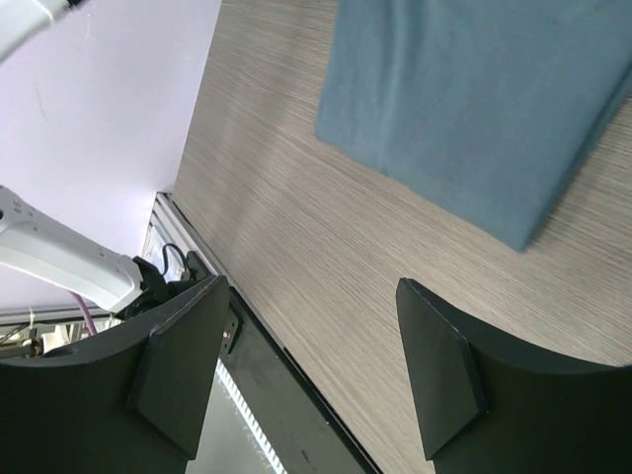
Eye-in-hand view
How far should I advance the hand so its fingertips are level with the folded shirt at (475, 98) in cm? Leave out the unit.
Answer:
20.6
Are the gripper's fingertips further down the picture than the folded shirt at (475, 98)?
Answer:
yes
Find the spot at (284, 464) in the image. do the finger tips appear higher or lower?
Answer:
higher
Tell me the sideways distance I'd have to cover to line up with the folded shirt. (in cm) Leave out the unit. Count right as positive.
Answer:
+13.0
